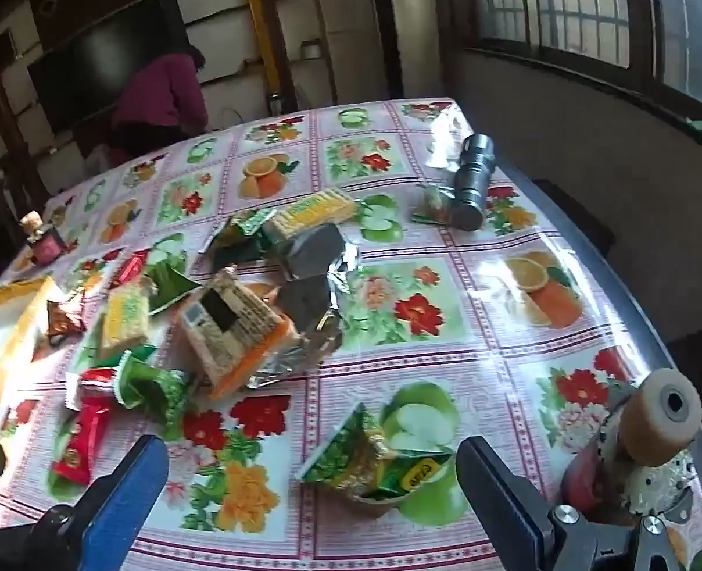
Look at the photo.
The z-distance from the camera to the surface at (293, 68) is 1.942 metres.
The distance separating the surface at (482, 263) and the surface at (468, 307) is roughly 0.062 metres.
Relative to the camera, the surface at (482, 263) sits at a depth of 0.299 metres.
The surface at (605, 281) sits 0.260 metres from the camera.
Of the surface at (468, 307) and the surface at (92, 79), the one sitting further away is the surface at (92, 79).
The actual distance between the surface at (537, 90) and the surface at (293, 68) is close to 1.471 metres.
Between the surface at (92, 79) and the surface at (226, 77), the distance is 0.948 metres.
